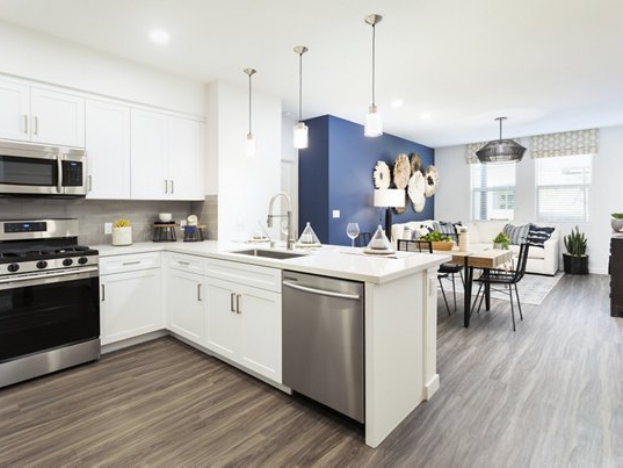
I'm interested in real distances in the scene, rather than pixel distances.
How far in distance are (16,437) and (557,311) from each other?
207 inches

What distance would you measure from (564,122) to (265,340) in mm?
6445

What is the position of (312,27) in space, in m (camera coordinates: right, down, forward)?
(0.01, -1.63, 2.88)

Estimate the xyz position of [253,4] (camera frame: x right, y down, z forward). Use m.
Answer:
(-0.41, -1.62, 2.55)

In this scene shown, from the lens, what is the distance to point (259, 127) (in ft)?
14.3

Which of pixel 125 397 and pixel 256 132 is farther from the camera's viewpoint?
pixel 256 132

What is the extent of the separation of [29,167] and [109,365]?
170cm

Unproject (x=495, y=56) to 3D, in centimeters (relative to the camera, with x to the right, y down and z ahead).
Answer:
(175, -169, 352)

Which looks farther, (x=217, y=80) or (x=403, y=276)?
(x=217, y=80)

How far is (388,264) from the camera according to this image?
7.33 feet

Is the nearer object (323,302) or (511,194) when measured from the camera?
(323,302)

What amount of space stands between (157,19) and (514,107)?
4.79 metres

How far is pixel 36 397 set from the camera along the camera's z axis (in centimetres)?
240

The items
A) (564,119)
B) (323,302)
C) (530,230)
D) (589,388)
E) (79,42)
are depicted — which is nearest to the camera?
(323,302)

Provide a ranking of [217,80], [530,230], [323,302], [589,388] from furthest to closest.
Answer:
[530,230] > [217,80] > [589,388] > [323,302]

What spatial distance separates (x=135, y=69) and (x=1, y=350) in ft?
8.76

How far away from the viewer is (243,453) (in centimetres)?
188

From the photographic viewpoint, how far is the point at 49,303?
2672 mm

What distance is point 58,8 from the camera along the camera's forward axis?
2555mm

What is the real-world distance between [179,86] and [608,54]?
422 cm

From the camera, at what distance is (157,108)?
12.1 ft

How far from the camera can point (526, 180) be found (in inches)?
301

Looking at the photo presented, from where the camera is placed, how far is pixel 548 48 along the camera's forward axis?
3365mm
